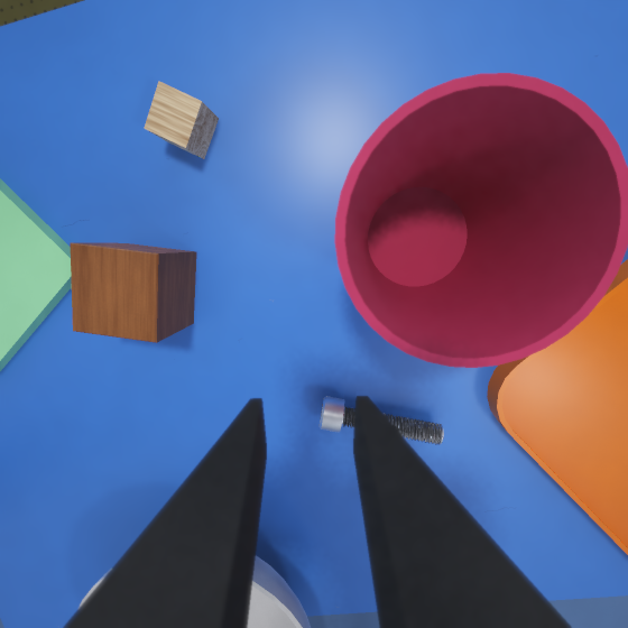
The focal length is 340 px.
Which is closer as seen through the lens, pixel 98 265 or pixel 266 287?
pixel 98 265

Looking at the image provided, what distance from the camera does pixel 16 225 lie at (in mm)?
191

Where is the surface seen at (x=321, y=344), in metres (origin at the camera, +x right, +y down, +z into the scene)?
(0.004, 0.018, 0.198)

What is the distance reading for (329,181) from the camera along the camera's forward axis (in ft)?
0.592

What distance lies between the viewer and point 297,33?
0.168 meters

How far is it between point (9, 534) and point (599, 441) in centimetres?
39.2

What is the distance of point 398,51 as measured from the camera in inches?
6.53

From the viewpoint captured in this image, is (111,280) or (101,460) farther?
(101,460)

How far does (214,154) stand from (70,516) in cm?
26.0

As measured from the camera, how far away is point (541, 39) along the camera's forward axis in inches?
6.30

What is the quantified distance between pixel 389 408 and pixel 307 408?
4.9cm

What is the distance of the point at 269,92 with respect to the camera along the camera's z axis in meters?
0.174

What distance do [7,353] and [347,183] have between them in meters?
0.234

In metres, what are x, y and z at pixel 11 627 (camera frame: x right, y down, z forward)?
(-0.232, 0.241, 0.264)

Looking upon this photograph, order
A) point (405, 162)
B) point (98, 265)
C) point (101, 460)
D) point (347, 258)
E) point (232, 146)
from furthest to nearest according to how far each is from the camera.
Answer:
point (101, 460) > point (232, 146) > point (98, 265) > point (405, 162) > point (347, 258)

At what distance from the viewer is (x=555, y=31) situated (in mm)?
159

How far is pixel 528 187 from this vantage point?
12.3 centimetres
